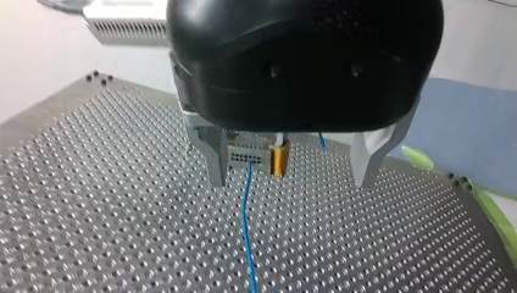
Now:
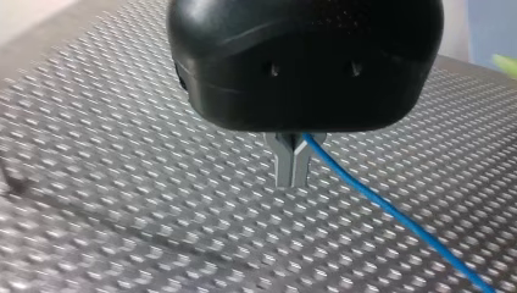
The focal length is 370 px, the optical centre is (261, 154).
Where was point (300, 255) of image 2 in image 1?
out of view
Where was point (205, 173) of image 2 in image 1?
[136, 249]
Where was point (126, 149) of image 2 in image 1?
[70, 228]
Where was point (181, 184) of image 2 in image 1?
[113, 259]
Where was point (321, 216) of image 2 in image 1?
out of view
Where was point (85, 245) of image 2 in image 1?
out of view
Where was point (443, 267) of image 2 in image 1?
out of view
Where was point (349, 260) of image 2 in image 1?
out of view
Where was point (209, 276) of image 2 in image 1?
out of view
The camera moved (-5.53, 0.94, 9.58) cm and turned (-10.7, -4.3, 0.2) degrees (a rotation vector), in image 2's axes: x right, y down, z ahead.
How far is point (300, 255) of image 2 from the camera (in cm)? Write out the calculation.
Match in image 1: out of view, so can't triangulate
Depth by eye ≈ 29.0 cm
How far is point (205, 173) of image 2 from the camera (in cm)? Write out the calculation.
Match in image 1: (136, 249)
Lens distortion: small
Without the rotation = (136, 249) rotated by (10.7, 4.3, -0.2) degrees = (170, 177)
Shift in x = 170 - 205 = -35 px
Pixels from centre = 170 - 261 = -91 px
Depth = (focal length * move right - pixels from centre * move ahead) / shift = (370 * (-5.53) - (-91) * 9.58) / (-35) = (-2046.1 - (-871.78)) / (-35) = -1174.32 / (-35) = 33.6 cm
